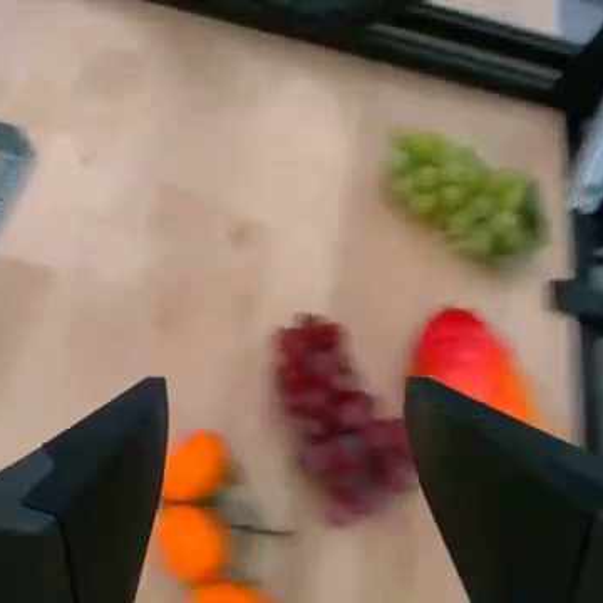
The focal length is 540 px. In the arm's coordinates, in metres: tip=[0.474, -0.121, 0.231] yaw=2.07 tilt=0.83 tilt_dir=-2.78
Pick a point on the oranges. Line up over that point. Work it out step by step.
Oranges: at (195, 501)
Spot straight below the gripper: (201, 511)
Offset right in the image ~ -0.003 m
Offset up in the image ~ 0.005 m
Image right, in the arm's axes = (cos(yaw), sin(yaw)) = (cos(2.07), sin(2.07)) = (-0.479, 0.878)
Image up, in the arm's axes = (-sin(yaw), cos(yaw)) = (-0.878, -0.479)
Move = offset right * image right + offset up * image up = -0.003 * (-0.479, 0.878) + 0.005 * (-0.878, -0.479) = (-0.003, -0.005) m
Target = tip + move = (0.474, -0.121) + (-0.003, -0.005) = (0.471, -0.126) m
Length of the move = sqrt((-0.003)**2 + (-0.005)**2) = 0.006 m
Lined up before moving (within 0.02 m)? 0.006 < 0.02, so yes
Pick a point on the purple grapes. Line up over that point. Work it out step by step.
Purple grapes: at (332, 417)
Spot straight below the gripper: (201, 511)
Offset right in the image ~ 0.072 m
Offset up in the image ~ 0.050 m
Image right, in the arm's axes = (cos(yaw), sin(yaw)) = (cos(2.07), sin(2.07)) = (-0.479, 0.878)
Image up, in the arm's axes = (-sin(yaw), cos(yaw)) = (-0.878, -0.479)
Move = offset right * image right + offset up * image up = 0.072 * (-0.479, 0.878) + 0.050 * (-0.878, -0.479) = (-0.078, 0.039) m
Target = tip + move = (0.474, -0.121) + (-0.078, 0.039) = (0.396, -0.082) m
Length of the move = sqrt((-0.078)**2 + 0.039**2) = 0.087 m
Lined up before moving (within 0.02 m)? 0.087 >= 0.02, so no
